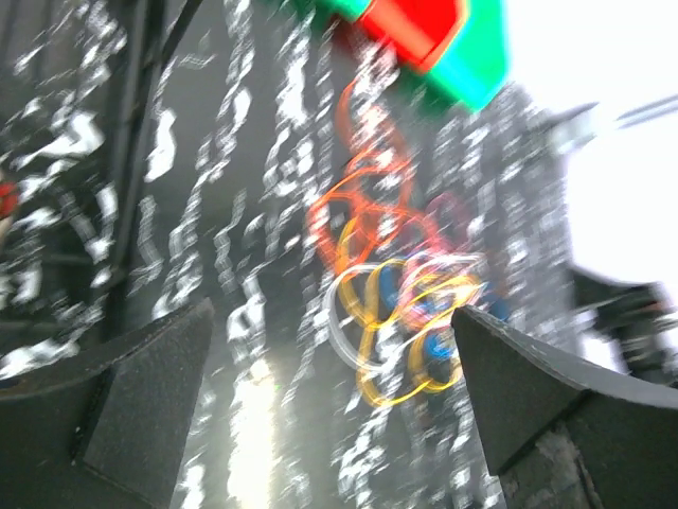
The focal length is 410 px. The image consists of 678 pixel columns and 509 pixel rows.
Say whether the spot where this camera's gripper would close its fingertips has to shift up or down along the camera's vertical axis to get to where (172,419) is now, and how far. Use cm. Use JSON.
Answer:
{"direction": "down", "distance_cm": 2.4}

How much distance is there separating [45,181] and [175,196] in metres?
0.08

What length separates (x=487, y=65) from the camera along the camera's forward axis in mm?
583

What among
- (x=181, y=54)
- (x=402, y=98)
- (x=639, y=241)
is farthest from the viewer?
(x=639, y=241)

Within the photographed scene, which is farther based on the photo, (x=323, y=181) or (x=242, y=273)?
(x=323, y=181)

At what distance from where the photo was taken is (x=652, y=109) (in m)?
0.82

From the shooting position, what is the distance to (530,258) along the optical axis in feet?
2.28

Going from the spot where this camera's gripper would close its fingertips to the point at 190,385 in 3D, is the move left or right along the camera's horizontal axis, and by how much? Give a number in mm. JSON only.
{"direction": "left", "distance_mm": 44}

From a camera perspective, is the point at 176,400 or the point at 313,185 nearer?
the point at 176,400

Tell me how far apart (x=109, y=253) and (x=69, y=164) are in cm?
5.9

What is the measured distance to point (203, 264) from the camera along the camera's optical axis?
300mm

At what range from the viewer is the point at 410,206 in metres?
0.48

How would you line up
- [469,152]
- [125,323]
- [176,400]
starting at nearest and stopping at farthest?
1. [176,400]
2. [125,323]
3. [469,152]

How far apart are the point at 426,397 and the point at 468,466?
4.45 inches

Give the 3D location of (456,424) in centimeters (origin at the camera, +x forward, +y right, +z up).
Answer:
(47.5, 13.3, -19.2)

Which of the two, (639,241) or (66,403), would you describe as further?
(639,241)

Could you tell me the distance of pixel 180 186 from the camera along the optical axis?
298 millimetres

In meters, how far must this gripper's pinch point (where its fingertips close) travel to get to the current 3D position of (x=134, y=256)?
0.18

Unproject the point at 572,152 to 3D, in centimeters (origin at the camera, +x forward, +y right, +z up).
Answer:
(88.1, 49.9, 22.9)

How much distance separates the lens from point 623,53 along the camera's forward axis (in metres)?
0.71

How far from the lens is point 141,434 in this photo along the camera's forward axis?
9.4 centimetres

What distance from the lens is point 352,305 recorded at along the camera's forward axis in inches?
15.49

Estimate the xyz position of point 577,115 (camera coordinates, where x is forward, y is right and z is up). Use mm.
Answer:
(853, 495, 299)

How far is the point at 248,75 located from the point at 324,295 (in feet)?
0.67

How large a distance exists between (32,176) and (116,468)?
0.730 ft

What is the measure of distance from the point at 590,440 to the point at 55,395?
0.09 m

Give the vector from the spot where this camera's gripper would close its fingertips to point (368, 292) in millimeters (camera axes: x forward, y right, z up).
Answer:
(262, 29, -14)
